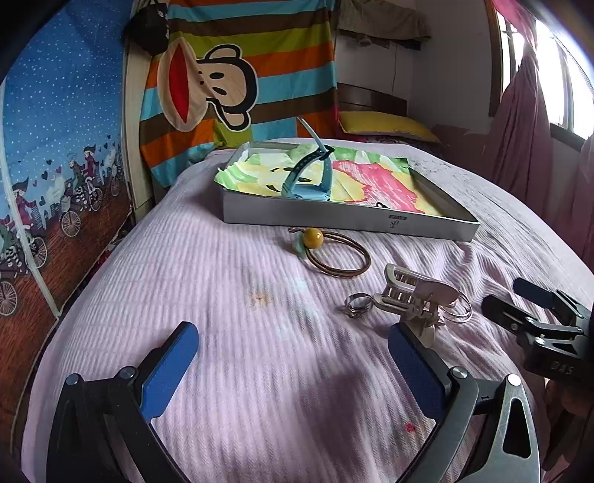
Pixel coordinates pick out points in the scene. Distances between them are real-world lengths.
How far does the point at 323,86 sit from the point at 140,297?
1602 millimetres

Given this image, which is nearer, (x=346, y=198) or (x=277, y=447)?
(x=277, y=447)

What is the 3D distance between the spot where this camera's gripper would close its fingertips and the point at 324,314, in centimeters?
2.4

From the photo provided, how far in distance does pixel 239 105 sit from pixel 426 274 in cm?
148.7

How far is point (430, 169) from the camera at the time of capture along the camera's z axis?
0.47m

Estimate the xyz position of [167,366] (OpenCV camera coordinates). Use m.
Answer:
(-0.050, 0.043, 0.074)

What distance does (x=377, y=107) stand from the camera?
4.733ft

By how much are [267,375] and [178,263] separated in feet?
0.34

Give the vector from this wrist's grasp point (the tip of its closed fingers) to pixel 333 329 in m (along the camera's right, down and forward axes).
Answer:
(0.024, 0.008, 0.003)

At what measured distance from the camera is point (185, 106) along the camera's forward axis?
98.7cm

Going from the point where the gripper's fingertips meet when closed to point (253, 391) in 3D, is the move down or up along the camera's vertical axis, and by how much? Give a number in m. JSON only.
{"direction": "down", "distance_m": 0.027}

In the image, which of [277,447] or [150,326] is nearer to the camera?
[277,447]

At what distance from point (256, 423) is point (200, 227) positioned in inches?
6.40

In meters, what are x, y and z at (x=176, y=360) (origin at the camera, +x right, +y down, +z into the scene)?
(-0.050, 0.044, 0.082)

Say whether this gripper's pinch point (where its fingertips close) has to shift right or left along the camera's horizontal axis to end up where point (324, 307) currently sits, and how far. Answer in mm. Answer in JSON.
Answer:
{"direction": "right", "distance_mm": 21}

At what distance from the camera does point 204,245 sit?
174 millimetres

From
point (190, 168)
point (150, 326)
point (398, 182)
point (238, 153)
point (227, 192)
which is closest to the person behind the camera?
point (150, 326)

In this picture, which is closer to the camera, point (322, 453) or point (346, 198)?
point (322, 453)

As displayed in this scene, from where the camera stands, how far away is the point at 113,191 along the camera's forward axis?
760 mm

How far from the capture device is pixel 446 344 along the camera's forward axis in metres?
0.13

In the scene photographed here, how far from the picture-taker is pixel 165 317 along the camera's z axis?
11.5cm

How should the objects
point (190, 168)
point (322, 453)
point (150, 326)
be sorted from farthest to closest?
point (190, 168) → point (150, 326) → point (322, 453)

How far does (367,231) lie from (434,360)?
0.18m

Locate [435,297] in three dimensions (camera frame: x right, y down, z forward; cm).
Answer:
(9.2, 2.5, 12.7)

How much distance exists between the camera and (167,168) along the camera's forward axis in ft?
3.66

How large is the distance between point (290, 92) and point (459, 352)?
5.343ft

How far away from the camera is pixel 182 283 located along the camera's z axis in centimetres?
13.9
